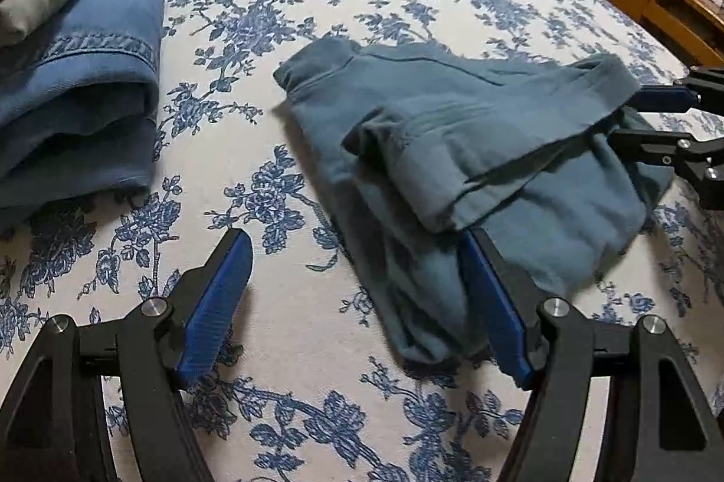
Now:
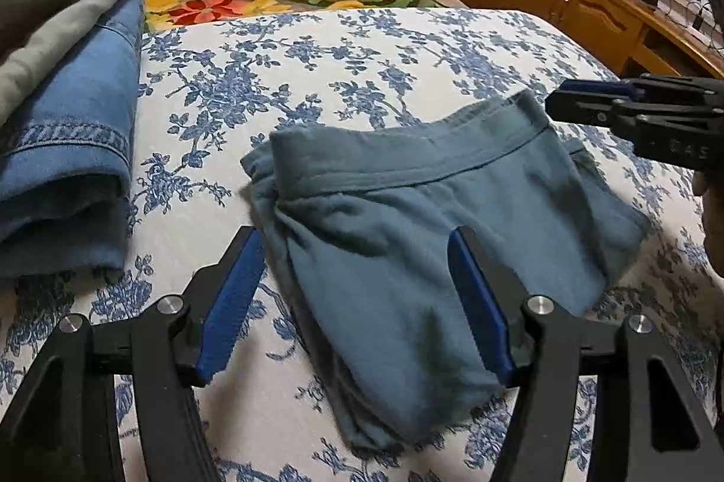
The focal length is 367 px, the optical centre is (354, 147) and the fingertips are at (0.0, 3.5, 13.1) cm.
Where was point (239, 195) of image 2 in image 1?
[272, 113]
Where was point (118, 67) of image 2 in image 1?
out of view
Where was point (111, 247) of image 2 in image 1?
[137, 167]
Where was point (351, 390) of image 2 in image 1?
[403, 298]
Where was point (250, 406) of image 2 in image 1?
[288, 327]
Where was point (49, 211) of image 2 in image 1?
[74, 126]
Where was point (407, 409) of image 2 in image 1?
[461, 324]
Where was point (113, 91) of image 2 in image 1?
[141, 9]
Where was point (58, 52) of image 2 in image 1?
out of view
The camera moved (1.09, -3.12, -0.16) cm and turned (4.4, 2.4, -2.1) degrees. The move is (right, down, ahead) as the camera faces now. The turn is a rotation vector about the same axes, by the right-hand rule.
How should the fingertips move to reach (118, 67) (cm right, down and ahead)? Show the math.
In image 1: out of view, so can't triangulate
Depth by eye ≈ 15.8 cm
Right of the camera ≈ -12.2 cm
Down from the camera ≈ -4.1 cm
From the fingertips = (right, down, depth) − fingertips = (-12.2, -4.1, 15.8) − (0.0, 3.5, 13.1) = (-12.2, -7.6, 2.7) cm
Between the fingers? no
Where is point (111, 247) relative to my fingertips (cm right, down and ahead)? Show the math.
In image 1: (137, 167)
Lens distortion: too large to triangulate
Depth by eye ≈ 13.9 cm
Right of the camera ≈ -11.4 cm
Down from the camera ≈ 4.7 cm
From the fingertips = (right, down, depth) − fingertips = (-11.4, 4.7, 13.9) − (0.0, 3.5, 13.1) = (-11.4, 1.2, 0.8) cm
Between the fingers? no
